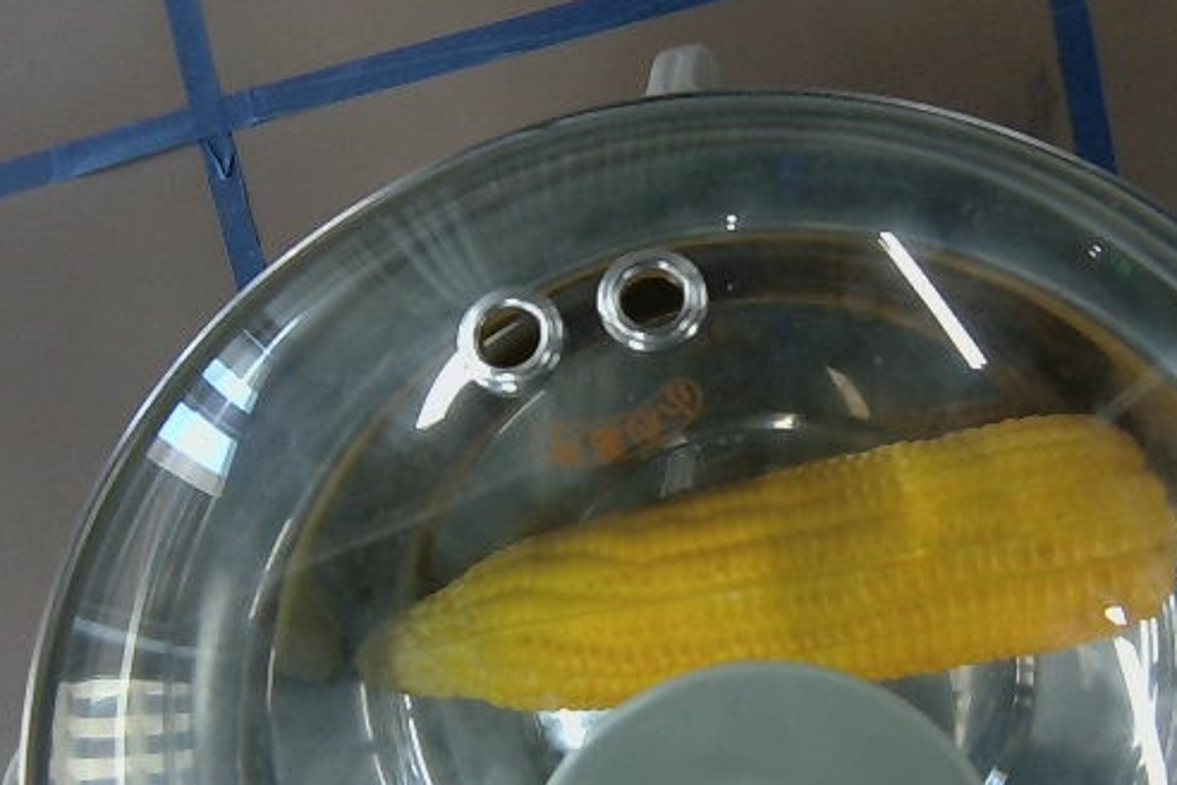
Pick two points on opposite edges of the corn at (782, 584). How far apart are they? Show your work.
Real span ≈ 17.5 cm
Edge pixels: (365, 668), (1168, 507)
Span in the image = √((1168 − 365)² + (668 − 507)²) = 819 px
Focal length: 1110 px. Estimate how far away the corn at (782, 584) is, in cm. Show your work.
Depth = focal length × real span / span in the image = 1110 × 17.5 / 819 = 23.7 cm
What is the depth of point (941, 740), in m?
0.158
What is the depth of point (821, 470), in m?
0.240
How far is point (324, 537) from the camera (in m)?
0.219
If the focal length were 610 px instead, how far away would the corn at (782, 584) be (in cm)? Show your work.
Depth = focal length × real span / span in the image = 610 × 17.5 / 819 = 13.0 cm
